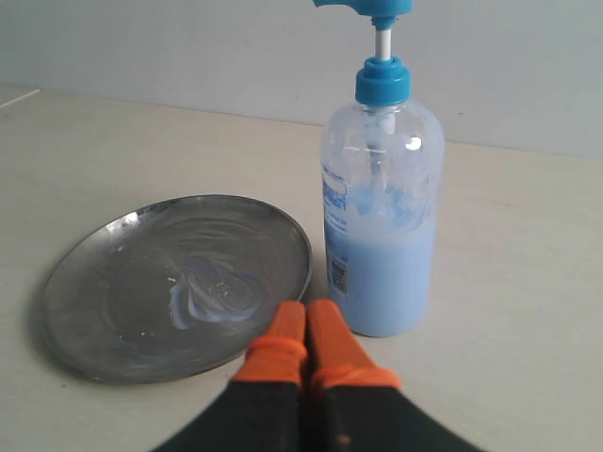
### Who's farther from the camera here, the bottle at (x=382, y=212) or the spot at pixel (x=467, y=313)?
The spot at pixel (x=467, y=313)

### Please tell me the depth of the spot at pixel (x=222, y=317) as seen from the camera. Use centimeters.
Approx. 42.4 cm

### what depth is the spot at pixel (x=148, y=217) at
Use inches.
Approx. 21.7 in

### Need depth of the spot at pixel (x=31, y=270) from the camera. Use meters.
Approx. 0.501 m

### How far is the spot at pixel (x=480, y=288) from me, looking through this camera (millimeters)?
Approx. 431 mm

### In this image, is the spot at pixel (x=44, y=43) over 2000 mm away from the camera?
No

